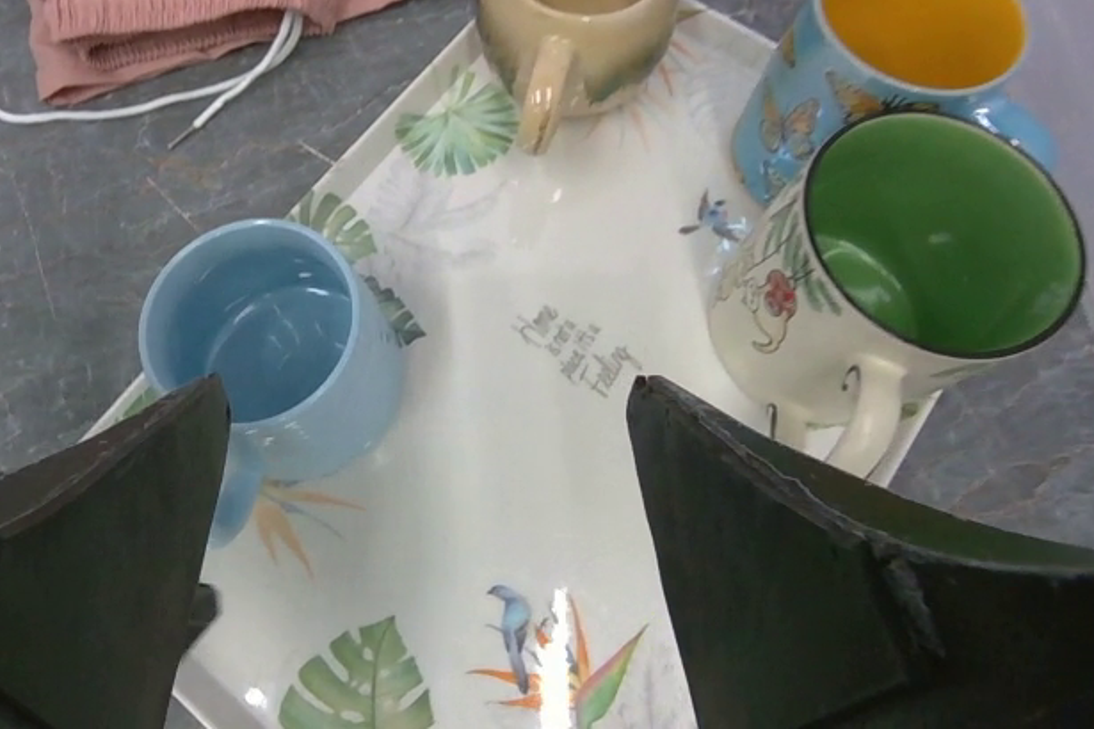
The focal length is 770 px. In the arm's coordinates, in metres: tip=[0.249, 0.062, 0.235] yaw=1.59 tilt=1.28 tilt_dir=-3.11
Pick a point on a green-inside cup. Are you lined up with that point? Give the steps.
Green-inside cup: at (938, 214)
Where the gripper would land if it went straight down: (460, 522)
Error right in the picture ≈ 0.209 m
Error up in the picture ≈ 0.119 m
Picture right, in the arm's axes = (cos(yaw), sin(yaw)) = (cos(1.59), sin(1.59)) = (-0.019, 1.000)
Picture up, in the arm's axes = (-sin(yaw), cos(yaw)) = (-1.000, -0.019)
Move = error right * picture right + error up * picture up = 0.209 * (-0.019, 1.000) + 0.119 * (-1.000, -0.019) = (-0.123, 0.207) m
New position = tip + move = (0.249, 0.062) + (-0.123, 0.207) = (0.126, 0.269) m
Length of the move = sqrt((-0.123)^2 + 0.207^2) = 0.241 m
Lined up (within 0.02 m)? 0.241 >= 0.02, so no
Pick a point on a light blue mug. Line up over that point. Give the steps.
Light blue mug: at (906, 40)
Where the gripper would land if it went straight down: (460, 522)
Error right in the picture ≈ 0.210 m
Error up in the picture ≈ 0.203 m
Picture right, in the arm's axes = (cos(yaw), sin(yaw)) = (cos(1.59), sin(1.59)) = (-0.019, 1.000)
Picture up, in the arm's axes = (-sin(yaw), cos(yaw)) = (-1.000, -0.019)
Move = error right * picture right + error up * picture up = 0.210 * (-0.019, 1.000) + 0.203 * (-1.000, -0.019) = (-0.207, 0.206) m
New position = tip + move = (0.249, 0.062) + (-0.207, 0.206) = (0.042, 0.268) m
Length of the move = sqrt((-0.207)^2 + 0.206^2) = 0.292 m
Lined up to begin with (within 0.02 m)? 0.292 >= 0.02, so no
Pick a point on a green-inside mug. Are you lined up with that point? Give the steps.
Green-inside mug: at (900, 276)
Where the gripper would land if it went straight down: (460, 522)
Error right in the picture ≈ 0.214 m
Error up in the picture ≈ 0.110 m
Picture right, in the arm's axes = (cos(yaw), sin(yaw)) = (cos(1.59), sin(1.59)) = (-0.019, 1.000)
Picture up, in the arm's axes = (-sin(yaw), cos(yaw)) = (-1.000, -0.019)
Move = error right * picture right + error up * picture up = 0.214 * (-0.019, 1.000) + 0.110 * (-1.000, -0.019) = (-0.114, 0.212) m
New position = tip + move = (0.249, 0.062) + (-0.114, 0.212) = (0.135, 0.274) m
Length of the move = sqrt((-0.114)^2 + 0.212^2) = 0.241 m
Lined up (within 0.02 m)? 0.241 >= 0.02, so no
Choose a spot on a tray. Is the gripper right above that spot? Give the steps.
Tray: at (539, 258)
Where the gripper would land if it went straight down: (460, 522)
Error right in the picture ≈ 0.044 m
Error up in the picture ≈ 0.132 m
Picture right, in the arm's axes = (cos(yaw), sin(yaw)) = (cos(1.59), sin(1.59)) = (-0.019, 1.000)
Picture up, in the arm's axes = (-sin(yaw), cos(yaw)) = (-1.000, -0.019)
Move = error right * picture right + error up * picture up = 0.044 * (-0.019, 1.000) + 0.132 * (-1.000, -0.019) = (-0.133, 0.041) m
New position = tip + move = (0.249, 0.062) + (-0.133, 0.041) = (0.116, 0.103) m
Length of the move = sqrt((-0.133)^2 + 0.041^2) = 0.139 m
Lined up (within 0.02 m)? 0.139 >= 0.02, so no
